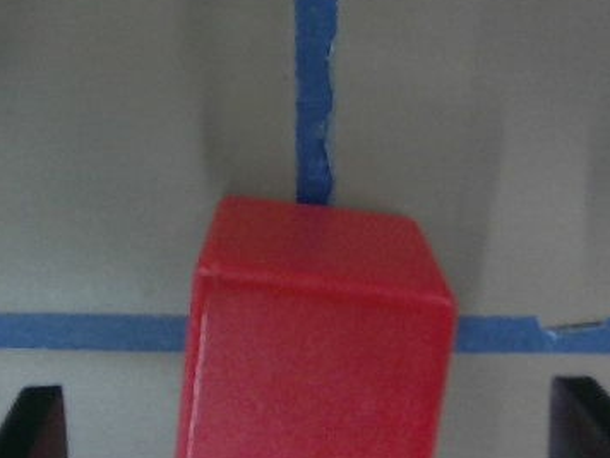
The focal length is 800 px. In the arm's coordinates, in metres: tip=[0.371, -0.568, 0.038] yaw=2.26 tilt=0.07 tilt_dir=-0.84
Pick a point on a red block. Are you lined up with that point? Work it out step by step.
Red block: pixel (326, 309)
Going straight down, the gripper lands at: (302, 398)
Error right in the picture ≈ 0.004 m
Error up in the picture ≈ 0.021 m
Picture right, in the arm's axes = (cos(yaw), sin(yaw)) = (cos(2.26), sin(2.26)) = (-0.636, 0.772)
Picture up, in the arm's axes = (-sin(yaw), cos(yaw)) = (-0.772, -0.636)
Move = error right × picture right + error up × picture up = 0.004 × (-0.636, 0.772) + 0.021 × (-0.772, -0.636) = (-0.019, -0.010) m
New position = tip + move = (0.371, -0.568) + (-0.019, -0.010) = (0.352, -0.578) m
Distance to move = √((-0.019)² + (-0.010)²) = 0.021 m
Lined up (within 0.02 m)? 0.021 ≥ 0.02, so no
